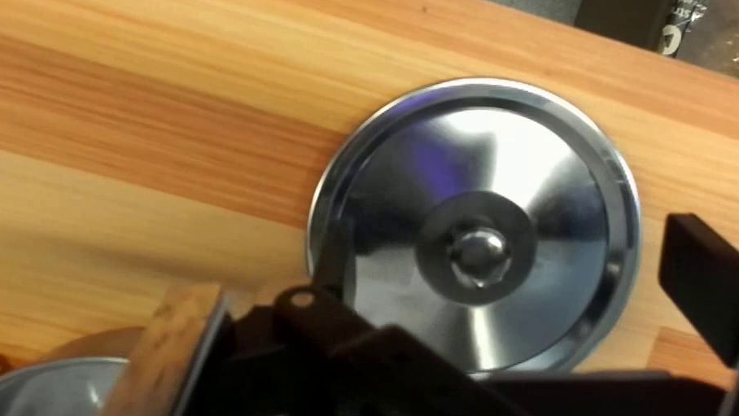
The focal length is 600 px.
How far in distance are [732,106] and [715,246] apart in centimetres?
5.7

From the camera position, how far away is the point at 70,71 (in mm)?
167

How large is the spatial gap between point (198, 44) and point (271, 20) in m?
0.021

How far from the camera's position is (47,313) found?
0.184 m

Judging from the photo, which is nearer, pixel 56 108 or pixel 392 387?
pixel 392 387

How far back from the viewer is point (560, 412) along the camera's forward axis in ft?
0.282

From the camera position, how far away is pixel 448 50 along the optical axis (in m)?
0.164

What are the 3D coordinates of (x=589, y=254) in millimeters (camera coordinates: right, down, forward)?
(66, 14, 177)

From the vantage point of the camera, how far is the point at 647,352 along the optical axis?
0.185 meters

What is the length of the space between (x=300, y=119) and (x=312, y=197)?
0.075 feet

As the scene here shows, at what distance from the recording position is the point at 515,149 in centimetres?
17.0

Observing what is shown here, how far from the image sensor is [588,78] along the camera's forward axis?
0.541 ft

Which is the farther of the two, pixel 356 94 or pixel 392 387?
pixel 356 94

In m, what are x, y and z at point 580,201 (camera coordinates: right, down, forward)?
(0.063, -0.002, 0.173)

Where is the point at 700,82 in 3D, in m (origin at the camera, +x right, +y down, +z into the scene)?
(0.096, -0.036, 0.165)

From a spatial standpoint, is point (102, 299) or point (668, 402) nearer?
point (668, 402)

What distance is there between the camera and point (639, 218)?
17.3 cm

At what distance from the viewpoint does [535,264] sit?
7.01 inches

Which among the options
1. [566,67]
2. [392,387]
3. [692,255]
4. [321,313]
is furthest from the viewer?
[566,67]

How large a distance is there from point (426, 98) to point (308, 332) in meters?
0.083

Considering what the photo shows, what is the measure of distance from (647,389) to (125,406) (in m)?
0.078

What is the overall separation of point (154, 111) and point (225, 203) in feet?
0.106

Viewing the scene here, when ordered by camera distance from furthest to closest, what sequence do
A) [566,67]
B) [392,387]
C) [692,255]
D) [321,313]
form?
[566,67] → [692,255] → [321,313] → [392,387]
